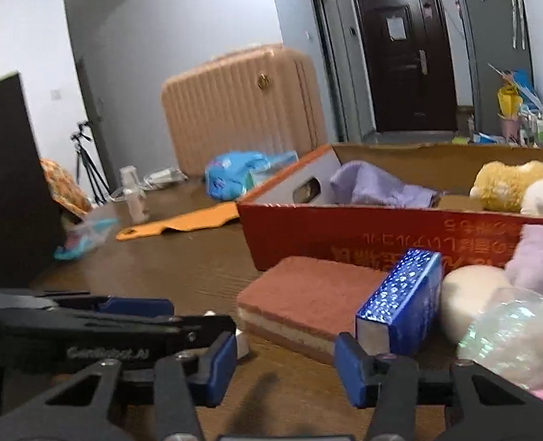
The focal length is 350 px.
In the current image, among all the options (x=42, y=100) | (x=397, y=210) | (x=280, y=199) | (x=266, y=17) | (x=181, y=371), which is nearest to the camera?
(x=181, y=371)

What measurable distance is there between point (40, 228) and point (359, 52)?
15.276 ft

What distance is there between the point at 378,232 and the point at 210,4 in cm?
326.8

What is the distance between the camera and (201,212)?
1.789 ft

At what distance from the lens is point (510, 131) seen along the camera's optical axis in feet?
6.824

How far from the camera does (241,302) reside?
0.805ft

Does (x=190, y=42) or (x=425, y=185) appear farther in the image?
(x=190, y=42)

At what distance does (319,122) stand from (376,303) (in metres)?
0.552

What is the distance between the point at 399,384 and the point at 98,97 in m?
4.755

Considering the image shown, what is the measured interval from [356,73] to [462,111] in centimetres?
146.9

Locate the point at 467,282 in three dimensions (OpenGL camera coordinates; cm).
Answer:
(12.8, -3.8, -20.2)

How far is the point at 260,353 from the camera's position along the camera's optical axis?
234mm

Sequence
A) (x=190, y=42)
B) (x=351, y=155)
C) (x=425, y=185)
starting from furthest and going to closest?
(x=190, y=42)
(x=351, y=155)
(x=425, y=185)

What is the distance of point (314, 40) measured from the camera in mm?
3182

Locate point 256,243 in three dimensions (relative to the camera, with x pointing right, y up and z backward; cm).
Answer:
(-1.4, -2.2, -33.1)

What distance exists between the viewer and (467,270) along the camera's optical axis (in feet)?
0.702

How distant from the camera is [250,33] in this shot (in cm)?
272.5

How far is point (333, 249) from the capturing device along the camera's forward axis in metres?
0.286

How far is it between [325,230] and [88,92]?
4.762 metres

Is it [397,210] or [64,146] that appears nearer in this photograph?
[397,210]

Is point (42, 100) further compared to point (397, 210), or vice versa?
point (42, 100)

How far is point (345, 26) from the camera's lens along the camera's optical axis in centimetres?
389.1

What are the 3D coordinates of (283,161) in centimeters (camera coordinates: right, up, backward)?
(1.8, 9.3, -54.8)
